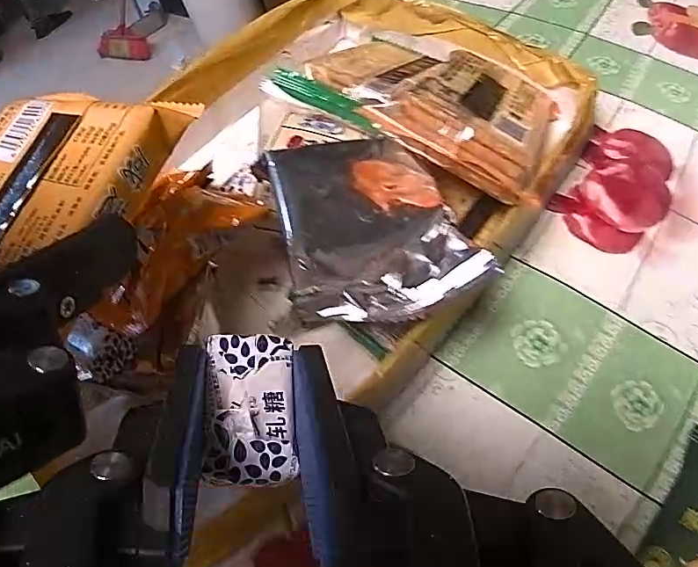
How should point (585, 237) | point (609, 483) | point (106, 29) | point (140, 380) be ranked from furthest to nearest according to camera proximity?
point (106, 29) → point (585, 237) → point (140, 380) → point (609, 483)

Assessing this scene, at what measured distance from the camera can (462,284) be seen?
0.172 metres

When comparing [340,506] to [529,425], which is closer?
[340,506]

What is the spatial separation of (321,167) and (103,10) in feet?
9.512

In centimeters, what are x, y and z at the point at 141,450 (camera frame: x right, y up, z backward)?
(-3.4, -2.9, -8.4)

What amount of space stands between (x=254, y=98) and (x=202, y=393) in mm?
244

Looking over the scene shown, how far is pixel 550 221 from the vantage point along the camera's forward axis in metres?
0.236

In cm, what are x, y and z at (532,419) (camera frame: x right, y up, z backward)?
(6.8, -5.0, -18.7)

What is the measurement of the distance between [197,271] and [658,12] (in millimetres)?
371

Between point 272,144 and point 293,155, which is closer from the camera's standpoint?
point 293,155

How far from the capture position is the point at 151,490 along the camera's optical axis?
7.4 centimetres

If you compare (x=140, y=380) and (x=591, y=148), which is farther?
(x=591, y=148)

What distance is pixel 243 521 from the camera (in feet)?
0.529

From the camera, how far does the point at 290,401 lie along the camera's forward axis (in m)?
0.115

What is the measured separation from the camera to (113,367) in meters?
0.189

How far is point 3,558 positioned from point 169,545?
0.026 m

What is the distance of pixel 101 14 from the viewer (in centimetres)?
236.9

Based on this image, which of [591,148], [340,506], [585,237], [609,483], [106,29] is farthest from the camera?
[106,29]

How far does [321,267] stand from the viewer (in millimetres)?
172

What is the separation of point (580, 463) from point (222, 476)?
12.9cm

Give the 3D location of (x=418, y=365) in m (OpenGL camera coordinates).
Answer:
(0.027, -0.031, -0.203)

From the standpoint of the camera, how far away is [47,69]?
6.948 ft

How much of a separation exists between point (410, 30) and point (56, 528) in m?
0.306
